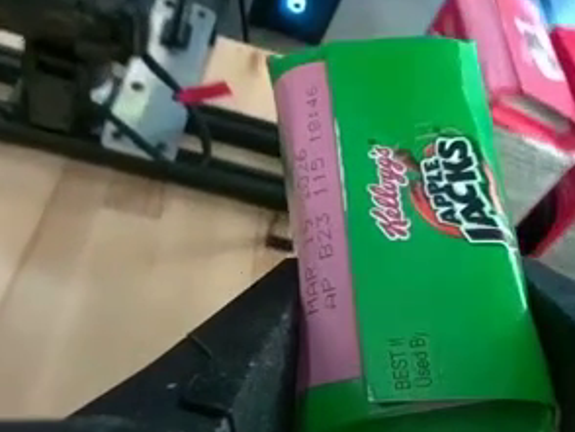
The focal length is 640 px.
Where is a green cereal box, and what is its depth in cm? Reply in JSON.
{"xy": [407, 296], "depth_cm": 8.5}
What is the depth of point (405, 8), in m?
2.480
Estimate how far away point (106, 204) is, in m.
0.435
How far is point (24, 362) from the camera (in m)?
0.350
